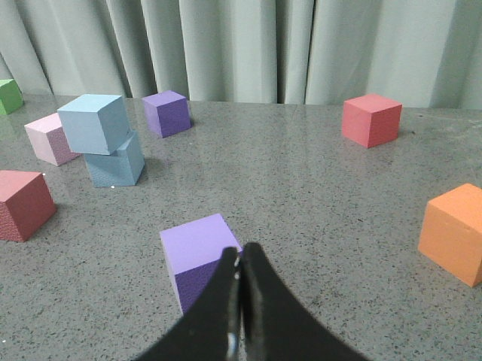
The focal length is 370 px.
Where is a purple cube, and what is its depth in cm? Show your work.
Pixel: (166, 109)
Endpoints: (161, 93), (173, 134)
Size in pixels = √((173 − 161)² + (134 − 93)²) = 43 px
Physical size ≈ 7.8 cm
Depth = focal length × physical size ÷ size in pixels = 370 × 7.8 ÷ 43 = 67.1 cm
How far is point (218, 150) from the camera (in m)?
0.610
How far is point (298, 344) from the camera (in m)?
0.064
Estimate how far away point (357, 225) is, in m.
0.429
